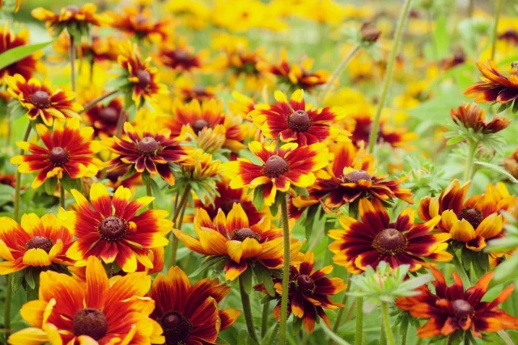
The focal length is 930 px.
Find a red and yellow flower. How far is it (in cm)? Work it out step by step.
Position in the image: (236, 241)
Endpoints: (173, 229), (298, 250)
Size in the image = √((298 − 173)² + (250 − 229)²) = 127 px
True size ≈ 7.7 cm
Depth = focal length × true size ÷ size in the image = 930 × 7.7 ÷ 127 = 56.4 cm
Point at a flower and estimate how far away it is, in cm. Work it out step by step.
Position in the image: (386, 239)
Endpoints: (329, 236), (447, 239)
Size in the image = √((447 − 329)² + (239 − 236)²) = 118 px
True size ≈ 7.1 cm
Depth = focal length × true size ÷ size in the image = 930 × 7.1 ÷ 118 = 56.0 cm
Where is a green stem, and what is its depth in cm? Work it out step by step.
Position in the image: (19, 177)
Endpoints: (14, 220), (29, 121)
Size in the image = √((29 − 14)² + (220 − 121)²) = 100 px
True size ≈ 7.3 cm
Depth = focal length × true size ÷ size in the image = 930 × 7.3 ÷ 100 = 67.9 cm
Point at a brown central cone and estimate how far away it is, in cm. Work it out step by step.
Position in the image: (90, 323)
Endpoints: (74, 318), (107, 329)
Size in the image = √((107 − 74)² + (329 − 318)²) = 35 px
True size ≈ 1.9 cm
Depth = focal length × true size ÷ size in the image = 930 × 1.9 ÷ 35 = 50.5 cm
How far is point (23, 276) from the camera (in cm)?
57.6
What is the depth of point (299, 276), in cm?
60.1
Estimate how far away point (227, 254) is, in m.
0.574
